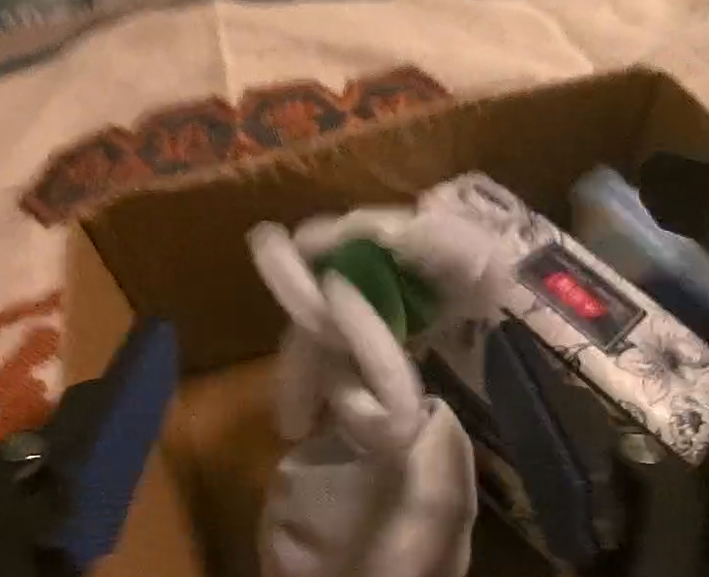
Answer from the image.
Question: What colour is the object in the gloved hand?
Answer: It is green.

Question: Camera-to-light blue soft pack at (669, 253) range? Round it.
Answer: In this image, the depth of the light blue soft pack at (669, 253) is roughly 0.17 m.

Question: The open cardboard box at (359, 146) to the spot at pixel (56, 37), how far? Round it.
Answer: The spot at pixel (56, 37) lies at a distance from the open cardboard box at (359, 146) of about 0.34 m.

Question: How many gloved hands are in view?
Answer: There is one gloved hand.

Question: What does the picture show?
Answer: A white-gloved hand holds a green object over an open cardboard box with a few items in it, seen between two gripper jaws.

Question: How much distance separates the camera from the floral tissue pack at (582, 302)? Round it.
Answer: From the viewpoint of this photo, the floral tissue pack at (582, 302) is 0.16 m away.

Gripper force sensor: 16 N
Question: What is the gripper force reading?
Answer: 16 N

